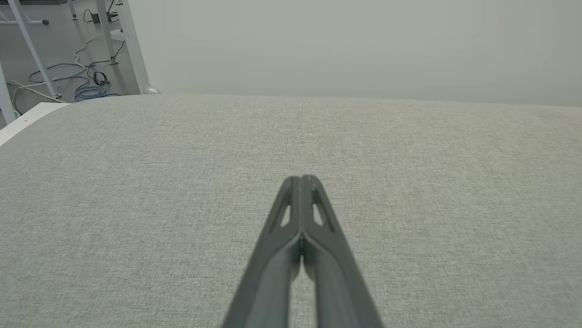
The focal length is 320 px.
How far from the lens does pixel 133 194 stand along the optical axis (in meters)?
0.271

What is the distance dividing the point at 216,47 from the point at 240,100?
272 millimetres

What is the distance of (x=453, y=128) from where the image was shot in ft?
1.221

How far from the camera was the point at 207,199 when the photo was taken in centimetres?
26.7

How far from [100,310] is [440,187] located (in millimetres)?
280

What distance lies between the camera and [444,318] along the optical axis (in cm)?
19.3

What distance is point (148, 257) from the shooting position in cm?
22.2

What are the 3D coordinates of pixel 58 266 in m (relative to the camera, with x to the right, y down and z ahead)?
(-0.165, 0.073, 0.216)

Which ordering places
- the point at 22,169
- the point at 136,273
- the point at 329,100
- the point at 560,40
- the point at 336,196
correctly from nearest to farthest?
the point at 136,273 → the point at 336,196 → the point at 22,169 → the point at 329,100 → the point at 560,40

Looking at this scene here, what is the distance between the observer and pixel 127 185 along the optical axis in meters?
0.281

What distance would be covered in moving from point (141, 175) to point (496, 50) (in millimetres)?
645

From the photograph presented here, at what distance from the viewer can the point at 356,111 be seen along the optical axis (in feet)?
1.332

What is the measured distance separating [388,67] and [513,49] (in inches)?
8.99

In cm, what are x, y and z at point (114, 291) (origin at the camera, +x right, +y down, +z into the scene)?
(-11.6, 8.4, 20.2)

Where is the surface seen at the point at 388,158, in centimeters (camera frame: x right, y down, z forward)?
(9.8, -0.5, 31.3)

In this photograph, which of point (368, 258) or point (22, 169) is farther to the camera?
point (22, 169)

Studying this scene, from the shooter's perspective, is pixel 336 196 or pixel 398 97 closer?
pixel 336 196

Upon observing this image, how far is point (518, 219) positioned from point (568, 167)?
12.0 centimetres

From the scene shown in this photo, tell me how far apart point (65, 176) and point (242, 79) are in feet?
1.469

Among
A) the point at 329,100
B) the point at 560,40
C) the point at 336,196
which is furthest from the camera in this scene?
the point at 560,40

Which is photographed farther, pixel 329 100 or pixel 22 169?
pixel 329 100

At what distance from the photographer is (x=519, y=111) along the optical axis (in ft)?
1.434

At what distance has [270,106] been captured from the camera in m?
0.415
